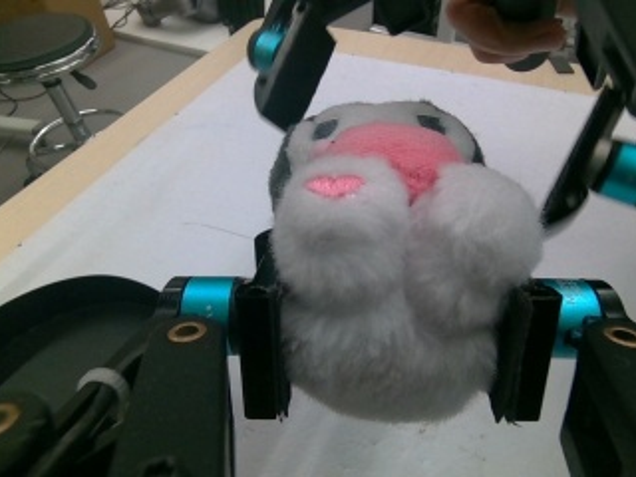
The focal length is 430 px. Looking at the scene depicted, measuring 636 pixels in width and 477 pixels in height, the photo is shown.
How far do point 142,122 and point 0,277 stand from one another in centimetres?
23.8

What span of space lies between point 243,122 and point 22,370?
0.292m

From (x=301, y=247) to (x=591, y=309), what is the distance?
0.057 metres

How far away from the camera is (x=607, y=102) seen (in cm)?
12.0

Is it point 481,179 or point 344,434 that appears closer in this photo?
point 481,179

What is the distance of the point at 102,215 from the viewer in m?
0.370

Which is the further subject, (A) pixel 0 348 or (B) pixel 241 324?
(A) pixel 0 348

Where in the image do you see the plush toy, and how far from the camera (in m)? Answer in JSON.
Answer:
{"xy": [392, 269], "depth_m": 0.067}

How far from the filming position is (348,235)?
6.6 cm

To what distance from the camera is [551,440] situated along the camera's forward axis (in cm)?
22.8

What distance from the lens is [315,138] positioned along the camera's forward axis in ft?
0.320

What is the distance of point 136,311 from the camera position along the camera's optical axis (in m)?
0.293

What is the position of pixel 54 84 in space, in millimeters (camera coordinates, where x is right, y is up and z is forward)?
(-718, 421, 1200)

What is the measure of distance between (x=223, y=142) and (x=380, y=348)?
1.297 feet

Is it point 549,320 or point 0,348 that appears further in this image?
point 0,348

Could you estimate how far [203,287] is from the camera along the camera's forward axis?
86 mm

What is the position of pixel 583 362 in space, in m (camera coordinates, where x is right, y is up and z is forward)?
(0.043, -0.020, 0.067)

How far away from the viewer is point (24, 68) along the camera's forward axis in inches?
41.07
